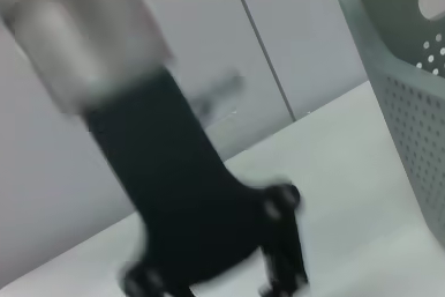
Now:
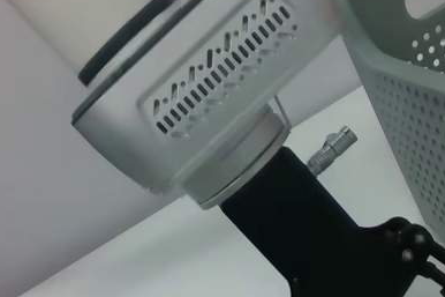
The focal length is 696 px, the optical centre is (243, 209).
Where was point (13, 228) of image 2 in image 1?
[9, 212]
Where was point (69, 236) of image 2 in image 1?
[66, 222]
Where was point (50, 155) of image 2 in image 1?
[49, 140]
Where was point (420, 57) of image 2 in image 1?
[431, 58]
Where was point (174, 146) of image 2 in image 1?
moved
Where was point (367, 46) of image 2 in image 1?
[378, 49]
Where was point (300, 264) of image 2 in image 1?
moved
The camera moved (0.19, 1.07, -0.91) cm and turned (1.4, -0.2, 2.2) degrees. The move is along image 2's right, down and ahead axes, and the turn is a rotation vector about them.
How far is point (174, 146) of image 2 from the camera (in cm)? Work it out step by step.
Match in image 1: it moved, so can't triangulate
Depth by eye ≈ 26.9 cm
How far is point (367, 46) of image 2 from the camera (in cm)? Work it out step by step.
Match in image 1: (378, 49)
Lens distortion: small
Without the rotation = (378, 49) rotated by (-1.4, 0.2, -2.2) degrees = (374, 62)
Shift in y = 62 − 46 = 16 px
Pixels from centre = 62 − 209 = -147 px
Depth = (focal length × move down − pixels from centre × move ahead) ÷ shift = (696 × 1.07 − (-147) × (-0.91)) ÷ 16 = (744.72 − 133.77) ÷ 16 = 610.95 ÷ 16 = 38.2 cm
